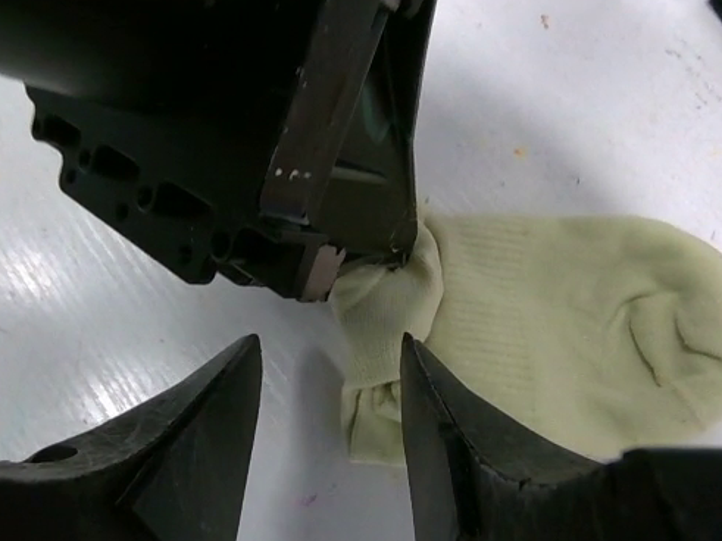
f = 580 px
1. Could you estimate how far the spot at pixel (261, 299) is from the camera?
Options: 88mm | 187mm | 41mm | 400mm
187mm
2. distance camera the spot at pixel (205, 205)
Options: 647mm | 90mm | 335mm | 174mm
90mm
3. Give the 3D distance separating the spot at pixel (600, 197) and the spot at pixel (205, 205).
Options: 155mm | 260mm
155mm
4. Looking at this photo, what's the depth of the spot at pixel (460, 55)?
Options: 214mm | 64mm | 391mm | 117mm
214mm
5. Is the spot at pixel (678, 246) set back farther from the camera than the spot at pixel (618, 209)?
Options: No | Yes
No
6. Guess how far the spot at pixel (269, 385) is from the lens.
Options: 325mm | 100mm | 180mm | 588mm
180mm
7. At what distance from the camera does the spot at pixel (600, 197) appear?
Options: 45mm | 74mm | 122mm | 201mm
201mm
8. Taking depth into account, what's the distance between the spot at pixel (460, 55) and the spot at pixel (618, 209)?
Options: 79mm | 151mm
79mm
